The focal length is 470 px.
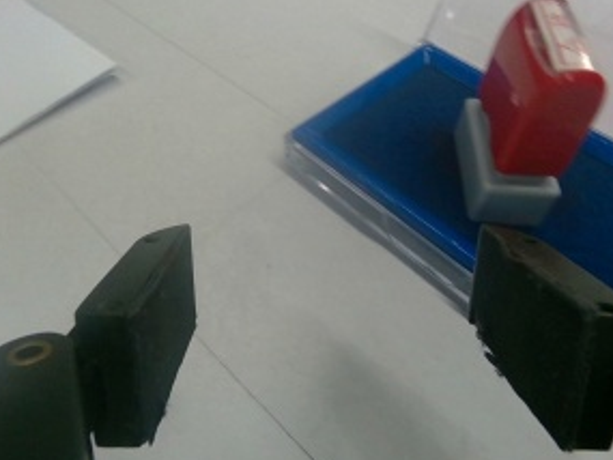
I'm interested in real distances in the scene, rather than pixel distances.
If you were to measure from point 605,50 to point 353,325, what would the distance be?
0.659ft

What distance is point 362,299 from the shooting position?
15.7 cm

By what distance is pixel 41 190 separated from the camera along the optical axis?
182mm

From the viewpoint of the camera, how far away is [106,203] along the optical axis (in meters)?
0.179

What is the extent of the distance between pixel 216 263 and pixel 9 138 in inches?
4.49

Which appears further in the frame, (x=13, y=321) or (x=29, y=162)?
(x=29, y=162)

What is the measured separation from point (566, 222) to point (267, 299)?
10.3 cm

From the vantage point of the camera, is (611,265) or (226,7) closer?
(611,265)

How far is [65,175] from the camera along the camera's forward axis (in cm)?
18.6

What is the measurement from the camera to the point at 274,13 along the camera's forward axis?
0.255 meters

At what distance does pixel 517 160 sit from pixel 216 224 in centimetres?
10.4

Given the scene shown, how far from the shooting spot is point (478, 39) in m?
0.242

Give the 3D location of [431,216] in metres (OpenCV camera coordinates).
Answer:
(0.042, -0.005, 0.158)

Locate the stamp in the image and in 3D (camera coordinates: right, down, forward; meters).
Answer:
(532, 104), at (0.061, -0.034, 0.129)

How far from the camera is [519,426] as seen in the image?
0.135 meters

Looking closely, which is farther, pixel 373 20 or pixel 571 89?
pixel 373 20

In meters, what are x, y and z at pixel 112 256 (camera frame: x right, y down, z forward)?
(-0.069, 0.010, 0.164)

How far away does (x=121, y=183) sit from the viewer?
0.184 m
